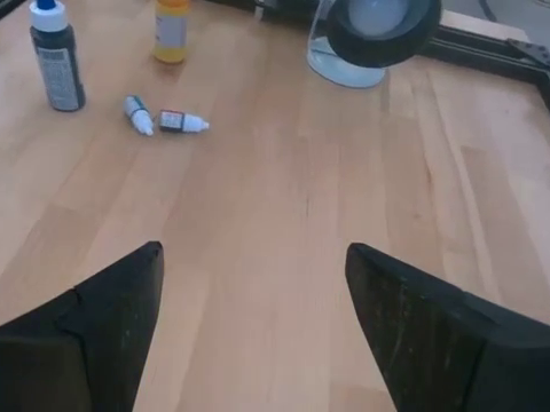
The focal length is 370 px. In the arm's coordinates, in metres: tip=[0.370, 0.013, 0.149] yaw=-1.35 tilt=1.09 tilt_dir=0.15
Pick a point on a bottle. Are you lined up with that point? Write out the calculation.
Bottle: pixel (52, 30)
Going straight down, the gripper lands at: (203, 405)
Gap right in the image ≈ -0.146 m
Gap up in the image ≈ 0.252 m
Image right, in the arm's axes = (cos(yaw), sin(yaw)) = (cos(-1.35), sin(-1.35)) = (0.219, -0.976)
Image up, in the arm's axes = (-sin(yaw), cos(yaw)) = (0.976, 0.219)
Move = gap right × image right + gap up × image up = -0.146 × (0.219, -0.976) + 0.252 × (0.976, 0.219) = (0.214, 0.198) m
New position = tip + move = (0.370, 0.013) + (0.214, 0.198) = (0.584, 0.211) m
Distance to move = √(0.214² + 0.198²) = 0.292 m
Lined up (within 0.02 m)? 0.292 ≥ 0.02, so no
